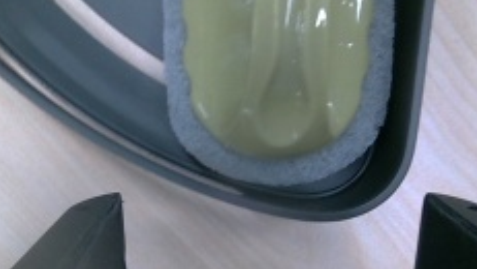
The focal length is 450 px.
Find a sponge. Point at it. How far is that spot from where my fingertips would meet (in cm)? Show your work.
Where the fingertips would meet: at (266, 220), depth ≈ 11.2 cm
Sponge: at (265, 154), depth ≈ 14.8 cm
Ahead = object depth - fingertip depth = 14.8 - 11.2 = 3.6 cm
Right of the fingertips ≈ 0.3 cm
Down from the fingertips ≈ -2.0 cm
Straight-line distance = sqrt(ahead^2 + right^2 + down^2) = sqrt(3.6^2 + 0.3^2 + (-2.0)^2) = 4.1 cm
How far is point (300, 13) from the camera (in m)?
0.139
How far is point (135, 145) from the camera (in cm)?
18.3
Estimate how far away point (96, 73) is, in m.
0.179
